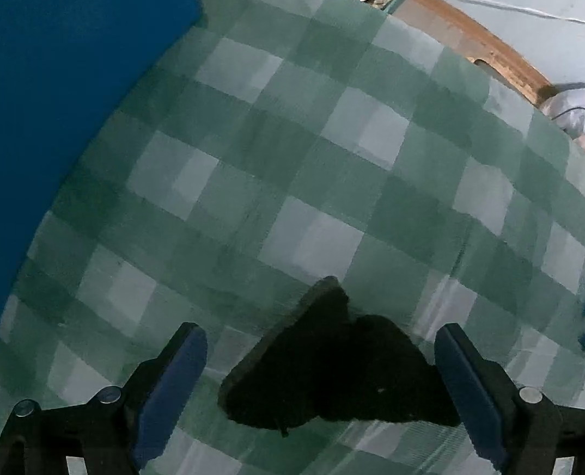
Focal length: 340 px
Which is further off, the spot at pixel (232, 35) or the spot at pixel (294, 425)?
The spot at pixel (232, 35)
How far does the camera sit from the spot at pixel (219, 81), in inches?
About 5.6 inches
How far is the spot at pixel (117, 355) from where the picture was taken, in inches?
About 5.0 inches
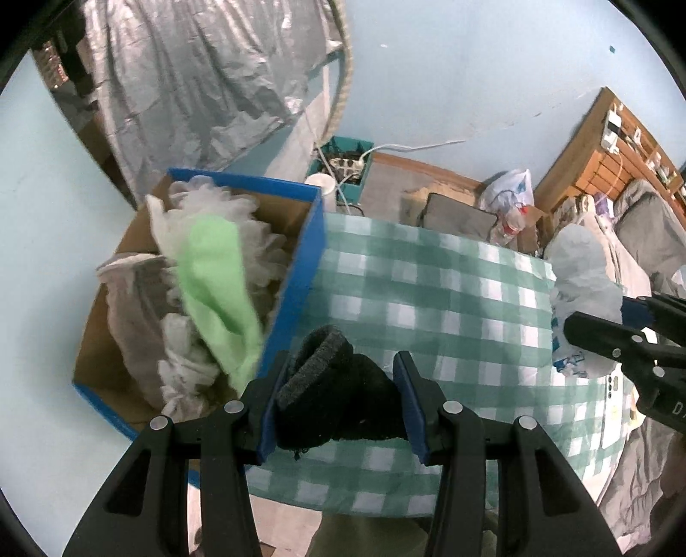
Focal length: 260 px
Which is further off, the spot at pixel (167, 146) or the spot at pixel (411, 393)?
The spot at pixel (167, 146)
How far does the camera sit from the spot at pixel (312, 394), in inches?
About 3.4 inches
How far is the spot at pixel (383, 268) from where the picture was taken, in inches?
About 13.2 inches
